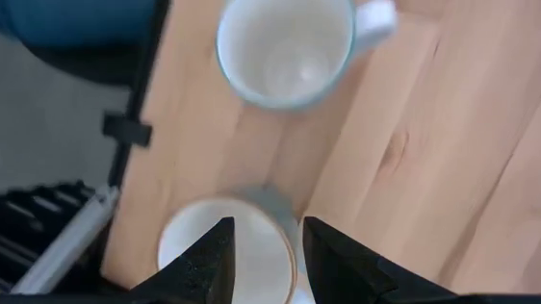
Along where the gripper points, the separation between its tips and the pale teal ceramic mug located at (289, 41) is 10.0 cm.
In the pointing direction, the distance still to close between the jaws and the handle located at (376, 13) is 10.0 cm.
To face the handle located at (376, 13) head-on, the hand should translate 6.5 cm right and 8.0 cm up.
Depth aside, aligning with the pale teal ceramic mug located at (289, 41) needs a move of 1.6 cm right and 6.5 cm up.
